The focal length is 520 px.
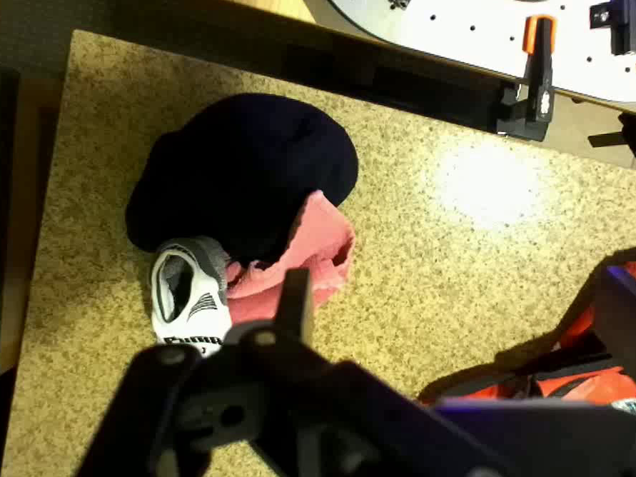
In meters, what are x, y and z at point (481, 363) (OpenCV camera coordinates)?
(0.173, 0.132, 0.542)

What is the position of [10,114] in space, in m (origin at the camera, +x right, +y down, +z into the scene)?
(-0.397, -0.161, 0.712)

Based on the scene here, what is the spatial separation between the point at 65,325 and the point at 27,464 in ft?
0.53

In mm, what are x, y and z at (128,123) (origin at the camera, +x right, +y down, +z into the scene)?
(-182, -111, 520)

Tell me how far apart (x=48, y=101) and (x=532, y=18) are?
595 millimetres

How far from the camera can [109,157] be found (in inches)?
20.71

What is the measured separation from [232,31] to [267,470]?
3.154 feet

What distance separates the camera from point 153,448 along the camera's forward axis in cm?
8.6

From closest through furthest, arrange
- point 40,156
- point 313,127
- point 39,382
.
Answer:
1. point 313,127
2. point 39,382
3. point 40,156

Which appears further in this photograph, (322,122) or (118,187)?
(118,187)

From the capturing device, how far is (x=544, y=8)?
0.48 meters

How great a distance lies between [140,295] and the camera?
0.55 metres

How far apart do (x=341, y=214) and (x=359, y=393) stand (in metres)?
0.41

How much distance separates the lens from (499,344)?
539 millimetres

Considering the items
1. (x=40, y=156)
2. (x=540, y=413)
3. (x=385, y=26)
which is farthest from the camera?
(x=40, y=156)

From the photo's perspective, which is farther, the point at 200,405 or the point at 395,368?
the point at 395,368

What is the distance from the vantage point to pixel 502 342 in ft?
1.77

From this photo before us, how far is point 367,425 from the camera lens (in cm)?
8.2

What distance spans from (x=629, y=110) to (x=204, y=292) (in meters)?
0.45

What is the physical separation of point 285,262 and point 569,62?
334mm

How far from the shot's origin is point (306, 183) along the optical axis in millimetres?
445

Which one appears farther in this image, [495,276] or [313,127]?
[495,276]

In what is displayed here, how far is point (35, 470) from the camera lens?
0.58 metres
